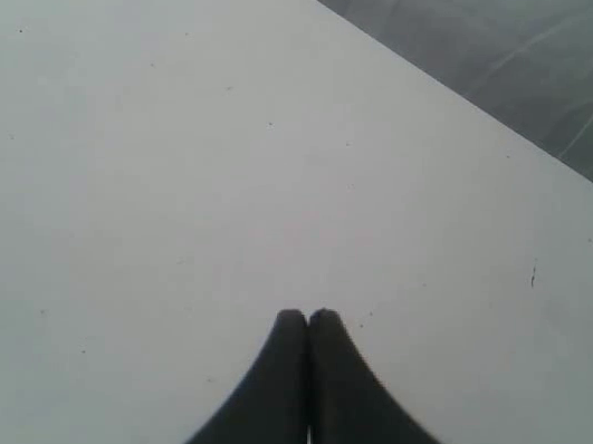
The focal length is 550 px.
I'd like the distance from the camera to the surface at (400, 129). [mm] around 562 millimeters
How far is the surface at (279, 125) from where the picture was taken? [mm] around 482 millimeters
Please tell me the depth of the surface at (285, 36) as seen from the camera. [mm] around 606 millimeters
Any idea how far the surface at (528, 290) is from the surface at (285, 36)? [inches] around 14.3 inches
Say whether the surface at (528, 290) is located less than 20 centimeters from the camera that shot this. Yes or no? no
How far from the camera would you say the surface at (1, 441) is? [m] around 0.243 meters
